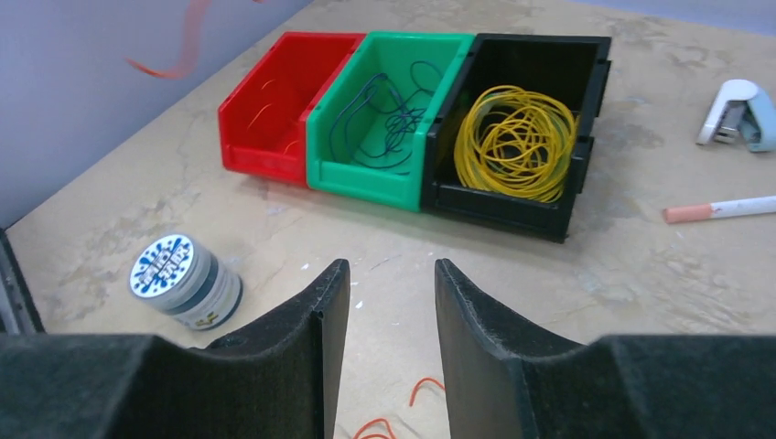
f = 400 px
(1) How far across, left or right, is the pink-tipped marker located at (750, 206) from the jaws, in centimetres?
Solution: 27.2 to the right
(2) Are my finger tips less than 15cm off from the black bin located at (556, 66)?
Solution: no
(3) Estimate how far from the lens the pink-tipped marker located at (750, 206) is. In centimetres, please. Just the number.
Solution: 29.8
